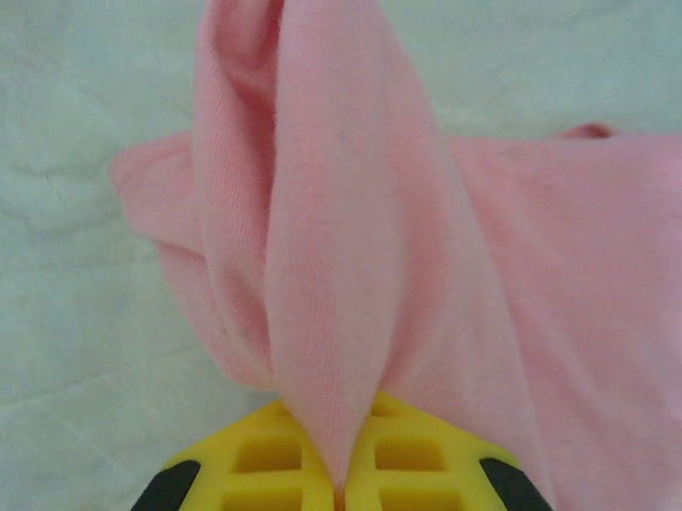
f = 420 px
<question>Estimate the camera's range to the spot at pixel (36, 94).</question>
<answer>177 mm</answer>
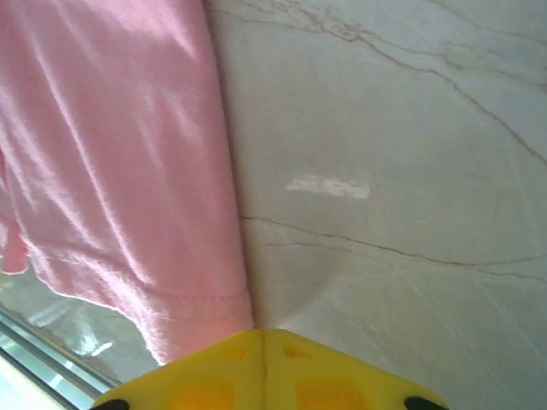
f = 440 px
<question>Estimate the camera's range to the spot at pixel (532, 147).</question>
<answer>64 mm</answer>
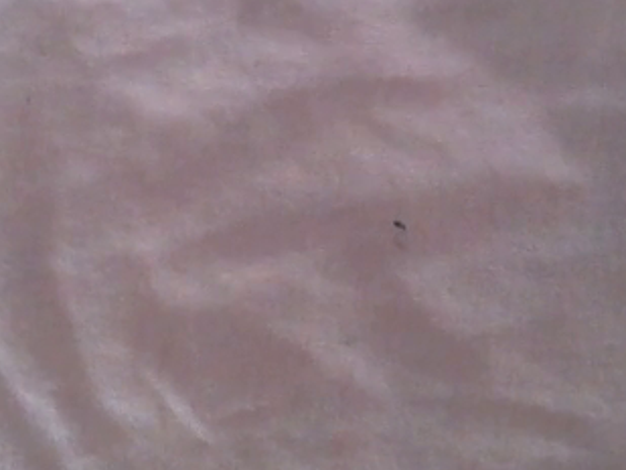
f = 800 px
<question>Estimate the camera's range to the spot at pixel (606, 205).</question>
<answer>161 mm</answer>
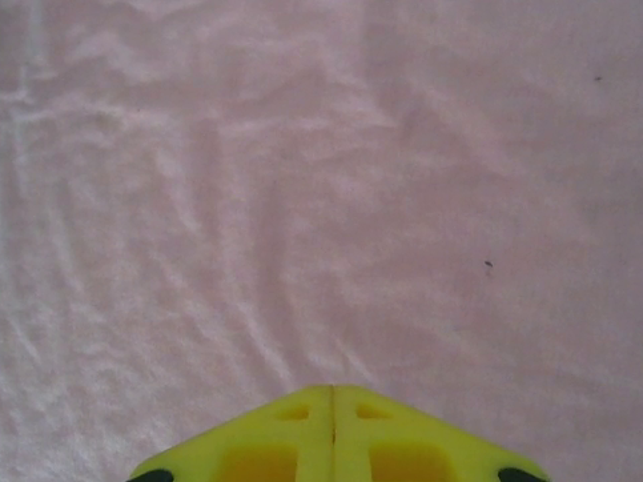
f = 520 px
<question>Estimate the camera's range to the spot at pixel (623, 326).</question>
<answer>176 mm</answer>
